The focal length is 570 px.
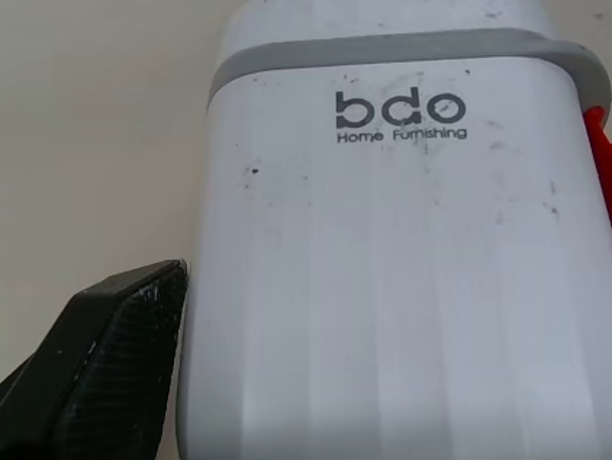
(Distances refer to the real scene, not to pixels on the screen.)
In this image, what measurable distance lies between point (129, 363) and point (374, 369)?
1.27 inches

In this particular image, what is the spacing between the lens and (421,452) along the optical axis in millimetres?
61

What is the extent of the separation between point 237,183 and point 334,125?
17 millimetres

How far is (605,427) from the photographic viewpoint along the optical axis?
61mm

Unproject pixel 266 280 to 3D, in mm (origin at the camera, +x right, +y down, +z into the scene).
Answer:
(-5, 7, 73)

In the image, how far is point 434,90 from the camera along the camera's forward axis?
86 mm

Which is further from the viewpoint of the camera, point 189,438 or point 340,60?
point 340,60

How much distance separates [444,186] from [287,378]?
0.107 feet

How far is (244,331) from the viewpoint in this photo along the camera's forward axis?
6.9 cm

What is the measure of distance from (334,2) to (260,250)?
0.050m

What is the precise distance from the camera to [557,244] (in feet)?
0.223

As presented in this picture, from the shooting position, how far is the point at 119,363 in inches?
2.83

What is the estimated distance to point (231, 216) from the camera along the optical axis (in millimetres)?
80

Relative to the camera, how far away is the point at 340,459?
0.208ft

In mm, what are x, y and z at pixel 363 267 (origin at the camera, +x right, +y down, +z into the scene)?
(7, 5, 72)

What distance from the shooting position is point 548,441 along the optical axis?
6.0 cm

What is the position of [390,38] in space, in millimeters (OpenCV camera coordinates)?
(14, -31, 93)

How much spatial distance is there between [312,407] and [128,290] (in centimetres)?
3.1
